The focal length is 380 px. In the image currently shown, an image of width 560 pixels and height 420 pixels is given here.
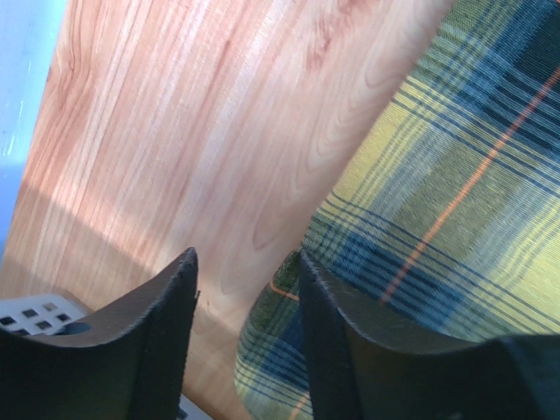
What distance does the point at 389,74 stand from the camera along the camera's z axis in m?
0.148

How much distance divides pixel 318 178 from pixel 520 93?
7.7 centimetres

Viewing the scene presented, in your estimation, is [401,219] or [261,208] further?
[261,208]

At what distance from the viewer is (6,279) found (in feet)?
0.796

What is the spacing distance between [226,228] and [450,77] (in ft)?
0.367

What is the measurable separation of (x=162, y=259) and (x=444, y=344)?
162 mm

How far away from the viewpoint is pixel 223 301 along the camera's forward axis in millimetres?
193

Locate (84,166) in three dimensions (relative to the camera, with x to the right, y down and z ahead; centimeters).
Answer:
(-10.9, -2.4, 20.3)

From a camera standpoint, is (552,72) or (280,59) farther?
(280,59)

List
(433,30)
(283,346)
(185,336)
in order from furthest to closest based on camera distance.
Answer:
(283,346)
(433,30)
(185,336)

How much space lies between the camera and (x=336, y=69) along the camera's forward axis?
15.4 centimetres

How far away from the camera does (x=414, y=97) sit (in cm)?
14.2

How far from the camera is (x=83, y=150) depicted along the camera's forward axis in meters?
0.200

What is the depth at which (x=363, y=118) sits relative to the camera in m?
0.154

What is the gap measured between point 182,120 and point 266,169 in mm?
48

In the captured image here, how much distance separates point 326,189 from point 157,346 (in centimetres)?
10.2

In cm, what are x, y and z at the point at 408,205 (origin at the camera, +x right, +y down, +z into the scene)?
(4.9, -0.2, 15.0)

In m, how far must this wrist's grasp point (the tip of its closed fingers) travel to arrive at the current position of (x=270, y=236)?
0.031

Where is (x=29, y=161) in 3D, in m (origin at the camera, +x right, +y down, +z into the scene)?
(-0.150, -0.029, 0.214)

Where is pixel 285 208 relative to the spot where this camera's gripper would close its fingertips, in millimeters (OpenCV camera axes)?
(15, -21, 24)

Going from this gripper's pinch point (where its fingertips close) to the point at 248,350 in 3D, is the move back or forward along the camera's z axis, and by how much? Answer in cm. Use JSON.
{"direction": "forward", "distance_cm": 2.6}

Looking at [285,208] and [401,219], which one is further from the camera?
[285,208]

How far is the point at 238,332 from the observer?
0.634 ft

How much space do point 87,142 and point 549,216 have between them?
0.213 meters

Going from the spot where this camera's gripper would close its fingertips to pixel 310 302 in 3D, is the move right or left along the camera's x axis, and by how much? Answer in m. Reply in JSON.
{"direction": "right", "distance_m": 0.022}

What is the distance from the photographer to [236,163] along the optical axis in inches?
6.88

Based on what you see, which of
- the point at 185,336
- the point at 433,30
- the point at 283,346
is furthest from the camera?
the point at 283,346
